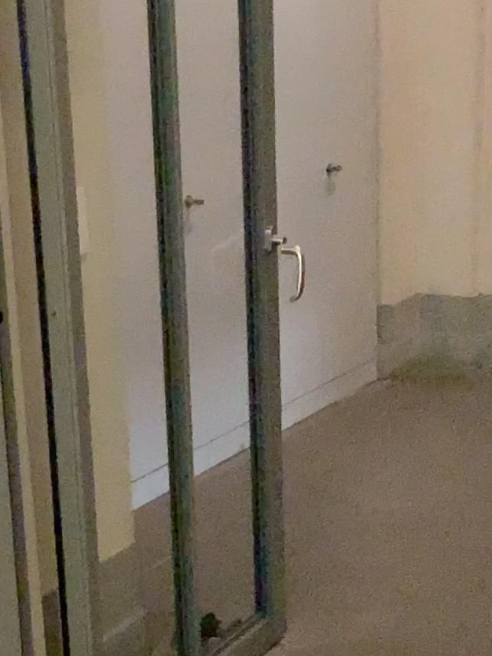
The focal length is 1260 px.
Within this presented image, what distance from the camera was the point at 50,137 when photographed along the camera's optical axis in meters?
2.27

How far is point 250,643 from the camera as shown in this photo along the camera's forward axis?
10.3 feet

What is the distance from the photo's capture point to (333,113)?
500 centimetres

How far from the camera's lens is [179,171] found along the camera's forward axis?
10.7 ft

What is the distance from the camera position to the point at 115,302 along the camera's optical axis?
2.84 metres

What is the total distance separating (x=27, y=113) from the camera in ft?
7.33

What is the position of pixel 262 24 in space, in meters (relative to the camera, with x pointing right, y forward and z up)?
(0.04, 2.87, 0.68)

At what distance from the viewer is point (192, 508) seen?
285 centimetres

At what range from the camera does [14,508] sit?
2422 millimetres

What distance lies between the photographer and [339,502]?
4135 mm
